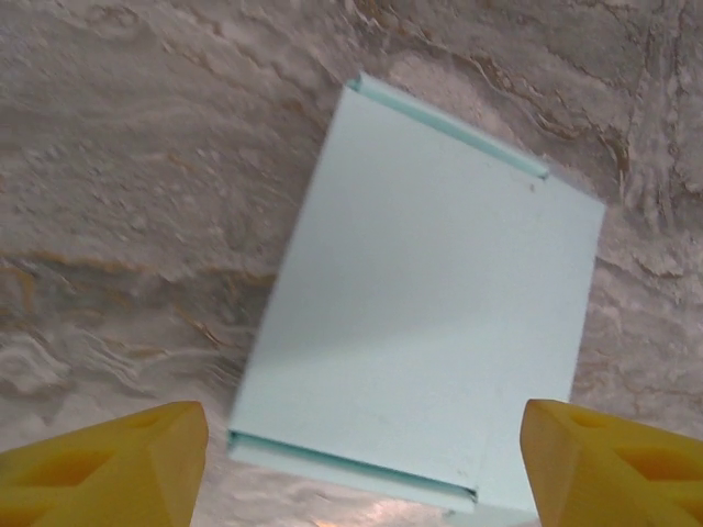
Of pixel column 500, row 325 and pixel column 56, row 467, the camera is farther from pixel column 500, row 325.
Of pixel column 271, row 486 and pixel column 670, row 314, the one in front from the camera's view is pixel column 271, row 486.
